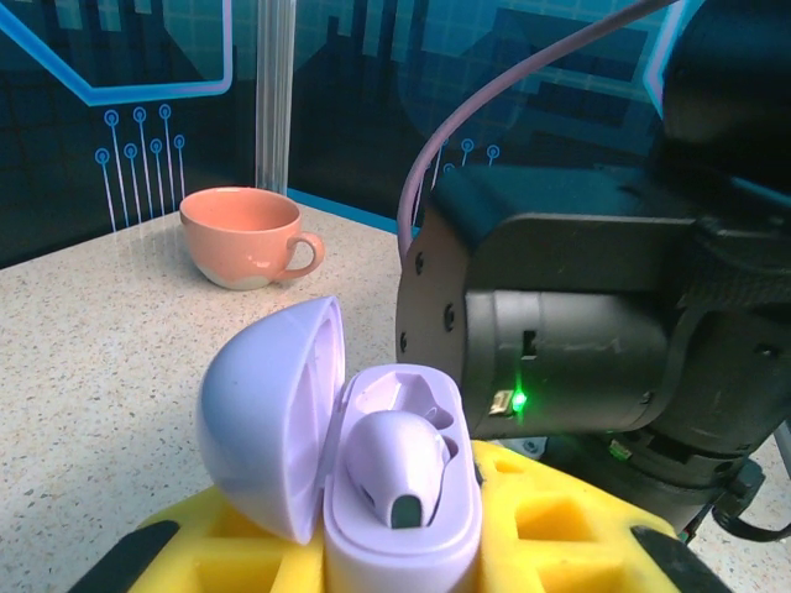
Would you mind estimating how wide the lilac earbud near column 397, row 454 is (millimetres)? 14mm
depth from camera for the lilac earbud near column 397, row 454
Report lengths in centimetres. 5.9cm
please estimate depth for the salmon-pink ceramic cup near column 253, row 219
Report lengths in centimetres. 53.0cm
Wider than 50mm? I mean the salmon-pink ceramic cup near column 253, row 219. yep
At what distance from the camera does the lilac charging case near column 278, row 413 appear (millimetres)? 58mm
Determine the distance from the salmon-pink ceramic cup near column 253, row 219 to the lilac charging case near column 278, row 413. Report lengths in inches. 19.8in
